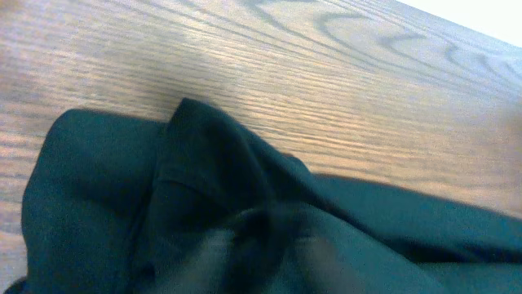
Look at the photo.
(1) What about the black fabric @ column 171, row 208, within 0.17 m of the jaw tips?
Solution: yes
